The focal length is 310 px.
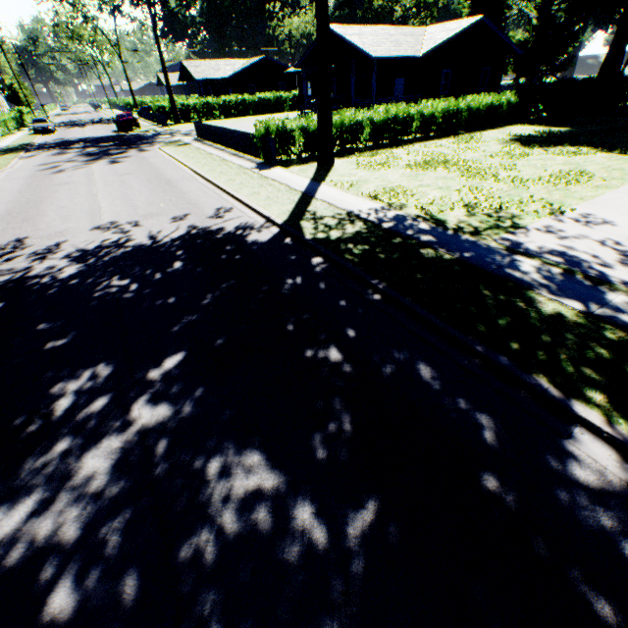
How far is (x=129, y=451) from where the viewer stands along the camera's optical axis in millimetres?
3635

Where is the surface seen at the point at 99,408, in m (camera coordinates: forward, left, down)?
(4.16, 2.84, 1.25)

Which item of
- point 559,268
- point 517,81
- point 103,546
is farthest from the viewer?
point 517,81

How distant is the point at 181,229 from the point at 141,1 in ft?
127

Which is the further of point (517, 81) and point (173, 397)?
point (517, 81)

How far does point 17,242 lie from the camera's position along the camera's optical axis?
30.2ft

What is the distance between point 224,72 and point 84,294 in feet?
172

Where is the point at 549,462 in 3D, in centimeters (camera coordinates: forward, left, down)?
(330, -247, 156)

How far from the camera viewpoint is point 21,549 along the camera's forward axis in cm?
290

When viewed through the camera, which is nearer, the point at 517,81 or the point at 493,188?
the point at 493,188

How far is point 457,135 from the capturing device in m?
20.6

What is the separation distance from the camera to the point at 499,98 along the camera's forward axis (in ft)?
74.2

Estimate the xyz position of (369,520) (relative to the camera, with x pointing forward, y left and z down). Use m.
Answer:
(2.94, -0.52, 1.93)

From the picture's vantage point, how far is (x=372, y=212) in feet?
30.9

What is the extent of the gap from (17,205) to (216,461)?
1511cm

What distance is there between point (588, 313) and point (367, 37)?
27654 millimetres

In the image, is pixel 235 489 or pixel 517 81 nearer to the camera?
pixel 235 489

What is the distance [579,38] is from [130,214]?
65.5 metres

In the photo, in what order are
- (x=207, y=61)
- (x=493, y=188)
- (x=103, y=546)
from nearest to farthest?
1. (x=103, y=546)
2. (x=493, y=188)
3. (x=207, y=61)

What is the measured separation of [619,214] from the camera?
28.0 feet

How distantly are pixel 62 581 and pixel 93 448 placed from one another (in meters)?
1.30

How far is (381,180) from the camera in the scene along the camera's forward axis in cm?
1271

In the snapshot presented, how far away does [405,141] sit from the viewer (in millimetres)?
19797
